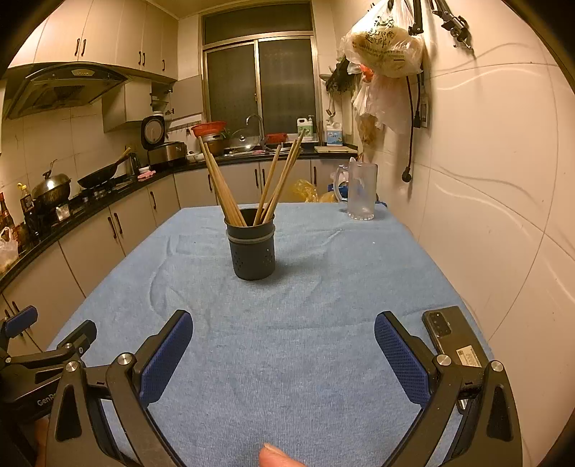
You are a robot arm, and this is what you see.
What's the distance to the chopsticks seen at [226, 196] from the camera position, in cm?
34.7 centimeters
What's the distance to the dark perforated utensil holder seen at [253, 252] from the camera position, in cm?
33.8 centimeters
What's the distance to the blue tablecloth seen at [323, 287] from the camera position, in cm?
34.3 centimeters
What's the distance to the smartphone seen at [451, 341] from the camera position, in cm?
20.3 centimeters
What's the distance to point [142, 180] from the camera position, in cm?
123.1 centimeters
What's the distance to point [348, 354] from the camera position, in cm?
23.1 centimeters
